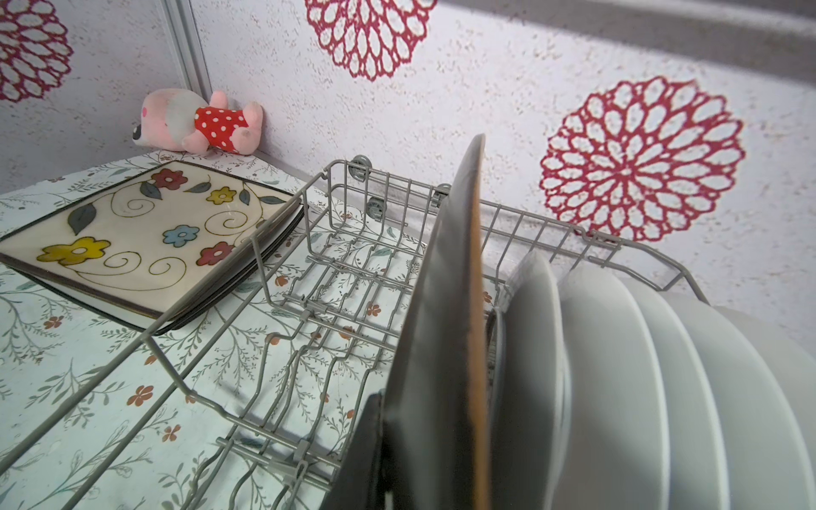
Carrying the pink soft toy to the dish rack at x=400, y=204 means a horizontal move to the right in the frame.
Looking at the image, the pink soft toy is positioned relative to the dish rack at x=400, y=204 in this vertical direction: up.
direction to move the dish rack at x=400, y=204 to reach the flower-painted white square plate at x=126, y=248, left or right: left
Vertical direction in the photo, the flower-painted white square plate at x=126, y=248 to the pink soft toy: up.
the depth move for the pink soft toy to reach the flower-painted white square plate at x=126, y=248, relative to the camera, is closer
